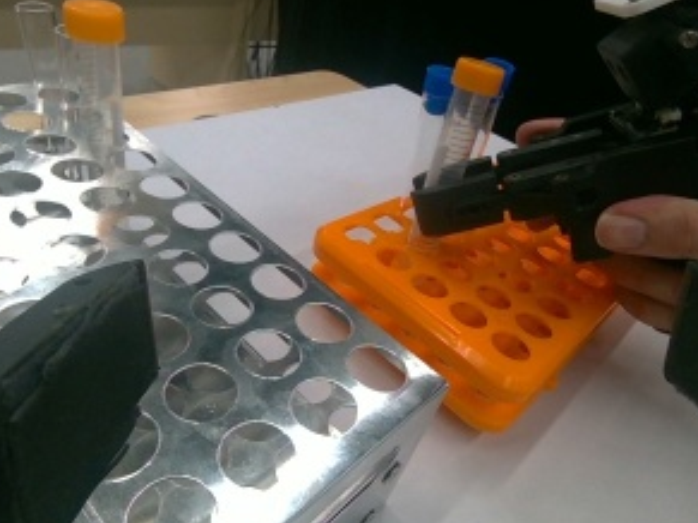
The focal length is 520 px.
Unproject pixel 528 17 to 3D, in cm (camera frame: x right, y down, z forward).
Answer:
(38.2, -51.7, 110.3)

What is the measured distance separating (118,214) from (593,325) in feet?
0.698

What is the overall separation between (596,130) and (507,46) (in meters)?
1.021

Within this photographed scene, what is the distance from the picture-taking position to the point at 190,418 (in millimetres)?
129

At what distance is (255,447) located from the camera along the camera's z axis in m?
0.127

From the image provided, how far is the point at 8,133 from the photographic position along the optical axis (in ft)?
0.705

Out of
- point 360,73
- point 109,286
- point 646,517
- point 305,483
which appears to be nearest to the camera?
point 109,286

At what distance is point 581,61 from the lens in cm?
105.3

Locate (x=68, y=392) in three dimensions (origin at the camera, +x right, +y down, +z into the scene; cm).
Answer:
(-3.5, 1.6, 6.4)

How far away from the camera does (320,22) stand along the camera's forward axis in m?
1.405

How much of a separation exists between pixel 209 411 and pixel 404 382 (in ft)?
0.188

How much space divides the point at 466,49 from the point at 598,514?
1.187 m

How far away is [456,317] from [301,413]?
12.0cm

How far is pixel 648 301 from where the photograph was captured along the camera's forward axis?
0.250 metres

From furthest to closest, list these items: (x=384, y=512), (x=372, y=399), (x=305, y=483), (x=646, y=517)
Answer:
(x=646, y=517)
(x=384, y=512)
(x=372, y=399)
(x=305, y=483)

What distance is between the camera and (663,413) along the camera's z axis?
278 millimetres

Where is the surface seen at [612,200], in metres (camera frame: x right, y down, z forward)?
(0.106, -0.025, 0.207)

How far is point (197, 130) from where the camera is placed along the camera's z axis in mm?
420

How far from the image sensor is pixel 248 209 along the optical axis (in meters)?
0.346

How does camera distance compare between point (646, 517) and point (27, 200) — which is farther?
point (646, 517)

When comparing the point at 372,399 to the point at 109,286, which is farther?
the point at 372,399

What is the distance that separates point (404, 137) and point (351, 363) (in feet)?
1.227

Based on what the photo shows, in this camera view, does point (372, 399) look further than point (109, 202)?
No
